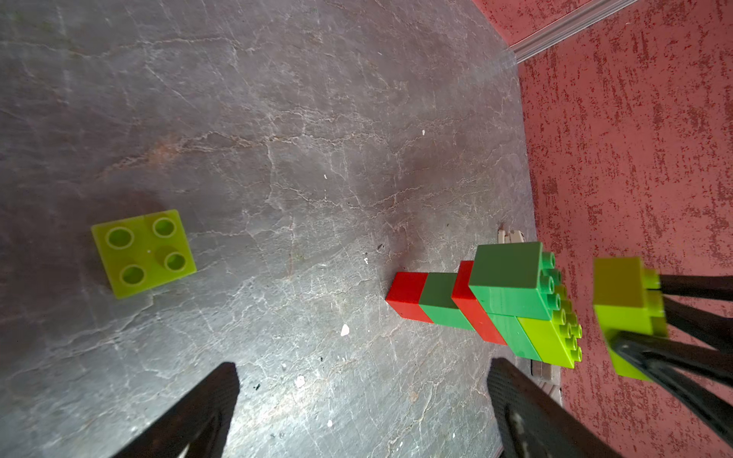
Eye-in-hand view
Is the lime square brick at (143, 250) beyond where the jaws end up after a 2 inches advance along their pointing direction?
No.

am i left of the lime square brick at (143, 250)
No.

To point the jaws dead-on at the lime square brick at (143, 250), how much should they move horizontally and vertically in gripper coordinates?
Left 4.0 inches; up 1.0 inches.

